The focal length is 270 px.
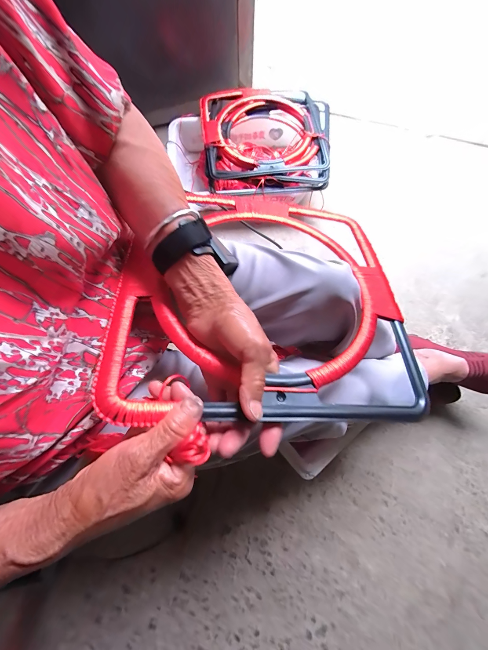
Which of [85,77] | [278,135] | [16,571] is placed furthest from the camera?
[278,135]

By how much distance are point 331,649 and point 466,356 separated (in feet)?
2.073

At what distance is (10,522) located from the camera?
190 mm

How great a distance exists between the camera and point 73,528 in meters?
0.178

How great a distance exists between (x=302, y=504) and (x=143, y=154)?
685 millimetres

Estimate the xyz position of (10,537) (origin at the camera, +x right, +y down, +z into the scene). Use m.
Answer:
(-0.156, 0.142, 0.179)

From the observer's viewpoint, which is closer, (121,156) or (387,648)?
(121,156)

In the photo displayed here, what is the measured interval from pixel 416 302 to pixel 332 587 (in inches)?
27.52

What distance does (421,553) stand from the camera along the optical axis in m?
0.567

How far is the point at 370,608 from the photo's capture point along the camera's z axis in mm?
540

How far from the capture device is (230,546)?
0.567 meters

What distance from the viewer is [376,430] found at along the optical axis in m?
0.632

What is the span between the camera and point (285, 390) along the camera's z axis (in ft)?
0.830

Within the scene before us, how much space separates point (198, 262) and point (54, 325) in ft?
0.424

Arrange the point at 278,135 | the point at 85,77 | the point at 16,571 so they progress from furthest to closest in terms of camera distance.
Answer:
the point at 278,135 > the point at 85,77 > the point at 16,571

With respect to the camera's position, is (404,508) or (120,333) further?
(404,508)

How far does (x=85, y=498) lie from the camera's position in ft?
0.593

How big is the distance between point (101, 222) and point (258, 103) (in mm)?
875

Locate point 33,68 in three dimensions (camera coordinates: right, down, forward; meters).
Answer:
(-0.135, -0.165, 0.171)

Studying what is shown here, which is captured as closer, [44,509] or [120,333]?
[44,509]

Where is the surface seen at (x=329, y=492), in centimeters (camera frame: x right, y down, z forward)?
(19.0, 37.3, 59.7)

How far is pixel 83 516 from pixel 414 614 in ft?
2.384

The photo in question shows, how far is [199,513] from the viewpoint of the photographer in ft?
1.871
